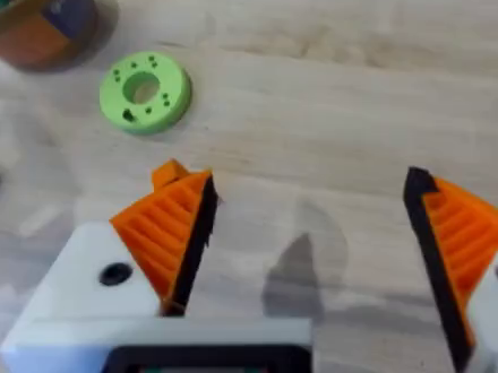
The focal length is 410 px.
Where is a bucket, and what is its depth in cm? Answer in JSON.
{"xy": [39, 32], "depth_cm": 39.6}
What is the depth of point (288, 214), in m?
0.381
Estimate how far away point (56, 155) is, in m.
0.419
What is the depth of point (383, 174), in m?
0.386
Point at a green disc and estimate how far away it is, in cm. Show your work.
Position in the image: (146, 71)
Endpoints: (100, 93), (190, 93)
Size in pixels = 190 - 100 = 90 px
Actual size ~ 9.1 cm
Depth = focal length * actual size / size in pixels = 410 * 9.1 / 90 = 41.5 cm
